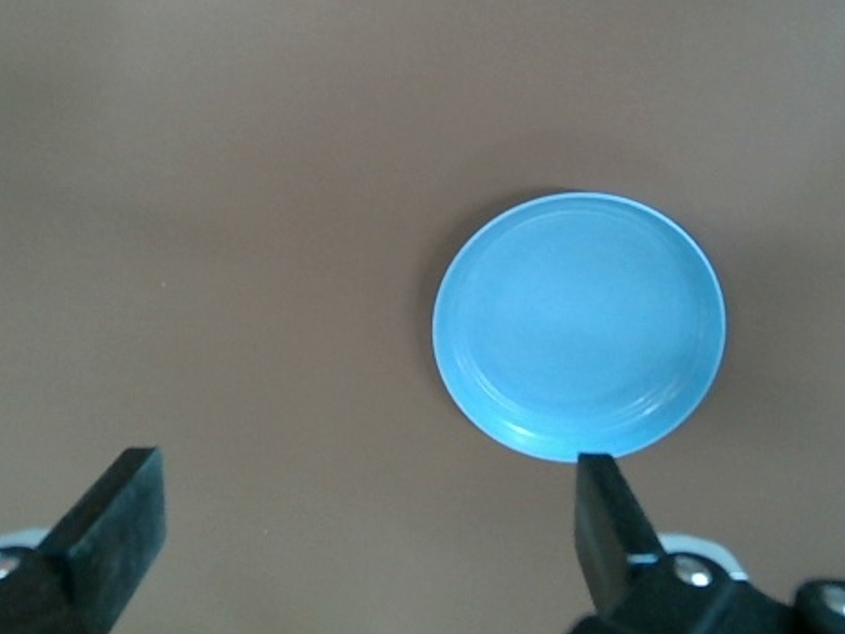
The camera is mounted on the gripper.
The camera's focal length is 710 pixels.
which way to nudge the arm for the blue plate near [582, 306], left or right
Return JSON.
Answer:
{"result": "right"}
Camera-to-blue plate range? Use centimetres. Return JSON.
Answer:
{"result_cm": 50}
